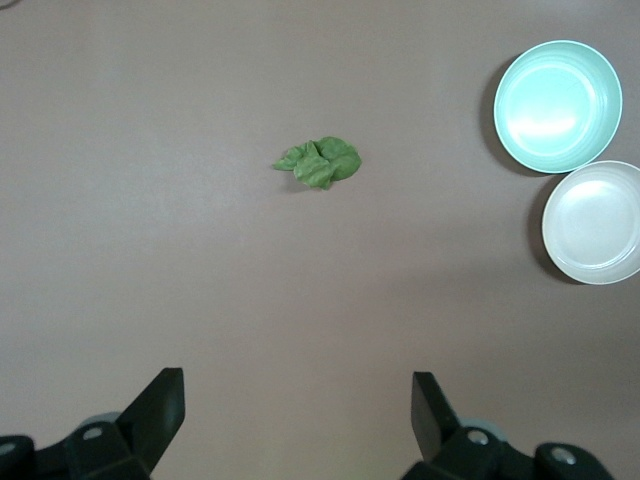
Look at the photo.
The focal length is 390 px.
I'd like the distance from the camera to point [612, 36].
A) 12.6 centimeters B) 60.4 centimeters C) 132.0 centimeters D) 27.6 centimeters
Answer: B) 60.4 centimeters
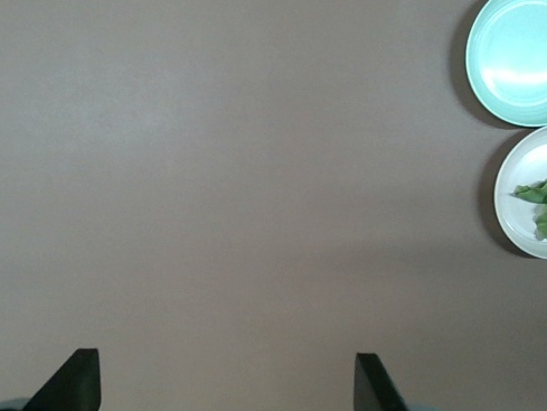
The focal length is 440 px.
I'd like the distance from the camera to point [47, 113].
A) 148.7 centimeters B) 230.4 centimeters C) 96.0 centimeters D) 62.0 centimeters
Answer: D) 62.0 centimeters
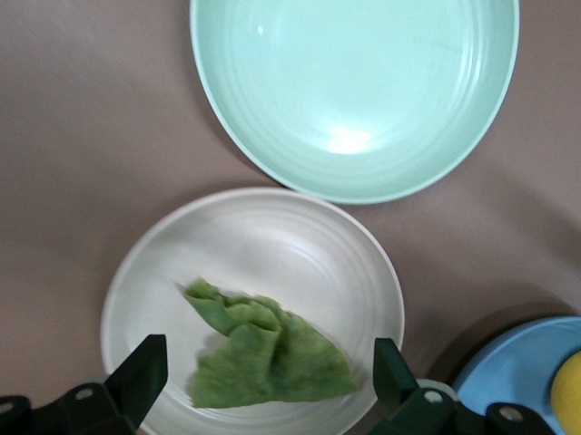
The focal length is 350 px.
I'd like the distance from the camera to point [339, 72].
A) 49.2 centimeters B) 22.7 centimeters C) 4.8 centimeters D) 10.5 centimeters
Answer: B) 22.7 centimeters
